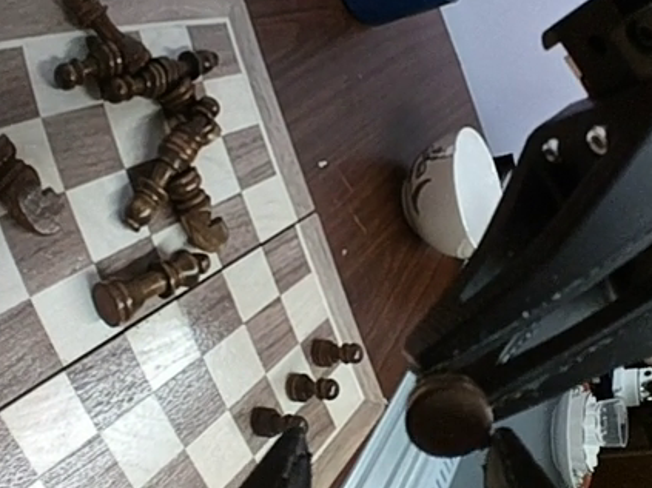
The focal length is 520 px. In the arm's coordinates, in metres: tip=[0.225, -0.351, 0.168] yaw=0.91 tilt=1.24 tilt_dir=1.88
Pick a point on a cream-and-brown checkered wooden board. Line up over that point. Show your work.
Cream-and-brown checkered wooden board: at (43, 421)
Going straight down, the gripper lands at: (400, 451)
Offset right in the image ≈ -0.016 m
Offset up in the image ≈ -0.006 m (measured in the arm's xy plane; from this camera angle, the point appears above the landing spot)
Image right, in the arm's axes = (cos(yaw), sin(yaw)) = (cos(0.91), sin(0.91)) = (0.614, 0.790)
Image up, in the arm's axes = (-sin(yaw), cos(yaw)) = (-0.790, 0.614)
Move = offset right · image right + offset up · image up = -0.016 · (0.614, 0.790) + (-0.006) · (-0.790, 0.614) = (-0.005, -0.016) m
New position = tip + move = (0.225, -0.351) + (-0.005, -0.016) = (0.220, -0.367) m
Length of the move = √((-0.005)² + (-0.016)²) = 0.017 m
Already lined up (within 0.02 m)? 0.017 < 0.02, so yes
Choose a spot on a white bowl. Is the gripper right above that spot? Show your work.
White bowl: at (450, 194)
Going straight down, the gripper lands at: (400, 451)
Offset right in the image ≈ 0.239 m
Offset up in the image ≈ 0.181 m
Image right, in the arm's axes = (cos(yaw), sin(yaw)) = (cos(0.91), sin(0.91)) = (0.614, 0.790)
Image up, in the arm's axes = (-sin(yaw), cos(yaw)) = (-0.790, 0.614)
Move = offset right · image right + offset up · image up = 0.239 · (0.614, 0.790) + 0.181 · (-0.790, 0.614) = (0.004, 0.300) m
New position = tip + move = (0.225, -0.351) + (0.004, 0.300) = (0.229, -0.051) m
Length of the move = √(0.004² + 0.300²) = 0.300 m
Lined up (within 0.02 m)? 0.300 ≥ 0.02, so no
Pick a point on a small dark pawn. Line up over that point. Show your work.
Small dark pawn: at (268, 422)
Going straight down, the gripper lands at: (400, 451)
Offset right in the image ≈ 0.092 m (measured in the arm's xy plane; from this camera angle, the point appears left of the landing spot)
Offset up in the image ≈ 0.006 m
Image right, in the arm's axes = (cos(yaw), sin(yaw)) = (cos(0.91), sin(0.91)) = (0.614, 0.790)
Image up, in the arm's axes = (-sin(yaw), cos(yaw)) = (-0.790, 0.614)
Move = offset right · image right + offset up · image up = 0.092 · (0.614, 0.790) + 0.006 · (-0.790, 0.614) = (0.052, 0.076) m
New position = tip + move = (0.225, -0.351) + (0.052, 0.076) = (0.277, -0.275) m
Length of the move = √(0.052² + 0.076²) = 0.092 m
Already lined up (within 0.02 m)? 0.092 ≥ 0.02, so no
